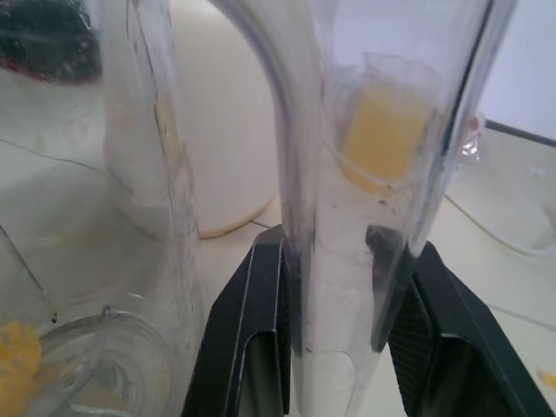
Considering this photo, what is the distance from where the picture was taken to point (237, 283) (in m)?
0.07

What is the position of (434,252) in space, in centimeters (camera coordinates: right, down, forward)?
(3.5, 1.0, 7.5)

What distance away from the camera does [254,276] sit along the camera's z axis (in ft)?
0.22

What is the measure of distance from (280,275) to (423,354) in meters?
0.03

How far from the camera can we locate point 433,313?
0.06 metres

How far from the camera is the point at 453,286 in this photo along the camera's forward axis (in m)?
0.07

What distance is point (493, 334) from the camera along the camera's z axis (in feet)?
0.20

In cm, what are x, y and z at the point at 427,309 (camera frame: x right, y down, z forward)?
(2.8, 1.9, 6.3)

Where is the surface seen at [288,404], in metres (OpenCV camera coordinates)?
(0.002, 0.041, 0.071)

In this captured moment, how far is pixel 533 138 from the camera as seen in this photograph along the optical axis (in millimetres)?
466

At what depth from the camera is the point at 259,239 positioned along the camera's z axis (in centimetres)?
7.7

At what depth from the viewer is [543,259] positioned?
277 mm

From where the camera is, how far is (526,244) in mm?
287
